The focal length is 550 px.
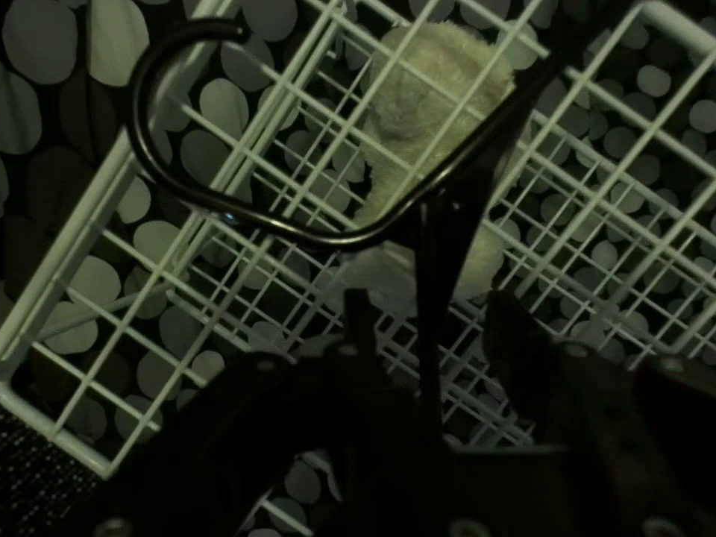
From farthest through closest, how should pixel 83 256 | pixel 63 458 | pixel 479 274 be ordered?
pixel 63 458, pixel 479 274, pixel 83 256

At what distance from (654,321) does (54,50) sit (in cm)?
62.9

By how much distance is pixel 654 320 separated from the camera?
54.3 centimetres

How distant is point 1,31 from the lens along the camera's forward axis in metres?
0.501

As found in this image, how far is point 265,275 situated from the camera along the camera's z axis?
1.777 feet

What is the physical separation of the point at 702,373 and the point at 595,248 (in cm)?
44.0

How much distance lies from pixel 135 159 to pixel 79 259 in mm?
43

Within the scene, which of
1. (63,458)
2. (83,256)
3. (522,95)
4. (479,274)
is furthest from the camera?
(63,458)

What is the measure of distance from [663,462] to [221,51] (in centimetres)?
51.4

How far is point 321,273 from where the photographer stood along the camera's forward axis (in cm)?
51.8

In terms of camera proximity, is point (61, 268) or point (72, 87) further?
point (72, 87)

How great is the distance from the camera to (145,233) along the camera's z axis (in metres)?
0.539

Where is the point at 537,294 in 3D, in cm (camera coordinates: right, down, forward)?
(17.3, 2.6, 54.3)

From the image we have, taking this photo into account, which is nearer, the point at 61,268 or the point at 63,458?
the point at 61,268

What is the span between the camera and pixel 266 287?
502mm

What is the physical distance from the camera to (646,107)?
516mm

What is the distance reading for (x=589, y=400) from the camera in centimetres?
10.8

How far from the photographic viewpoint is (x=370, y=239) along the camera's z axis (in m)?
0.178

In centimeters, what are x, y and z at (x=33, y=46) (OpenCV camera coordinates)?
(-30.8, -21.1, 50.4)

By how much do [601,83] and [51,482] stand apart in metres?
0.625

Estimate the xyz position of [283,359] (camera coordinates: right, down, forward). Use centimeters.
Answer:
(-1.7, 2.1, 12.2)

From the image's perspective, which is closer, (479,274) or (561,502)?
(561,502)

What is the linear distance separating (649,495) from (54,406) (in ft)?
1.976
